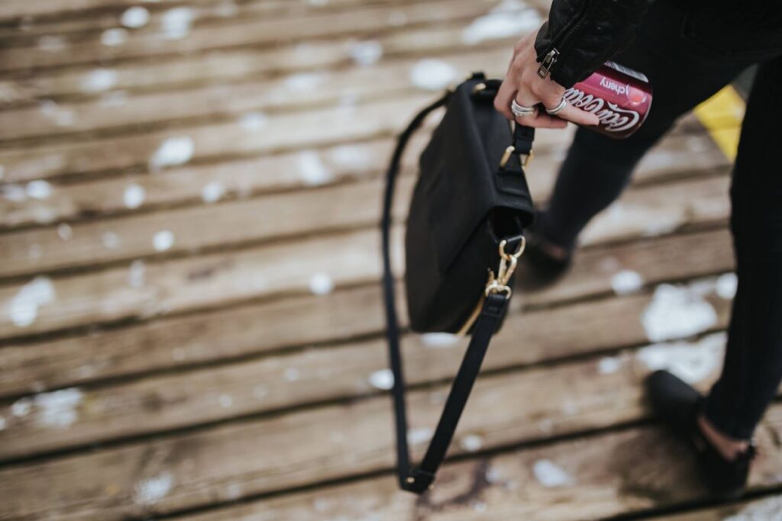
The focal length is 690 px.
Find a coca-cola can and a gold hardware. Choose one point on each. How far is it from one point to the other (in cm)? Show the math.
Coca-cola can: at (613, 99), depth ≈ 66.9 cm
Gold hardware: at (504, 269), depth ≈ 66.9 cm
Offset in the image plane ≈ 19.7 cm
Depth offset = 66.9 - 66.9 = 0.0 cm
Straight-line distance = √(offset in the image plane² + depth offset²) = √(19.7² + 0.0²) = 19.7 cm
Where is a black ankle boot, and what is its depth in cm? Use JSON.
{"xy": [688, 429], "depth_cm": 91.6}
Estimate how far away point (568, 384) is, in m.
0.99
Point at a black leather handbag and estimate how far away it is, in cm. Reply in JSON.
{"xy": [456, 246], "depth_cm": 73.2}
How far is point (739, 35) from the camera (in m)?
0.65
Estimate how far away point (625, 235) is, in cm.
115.5
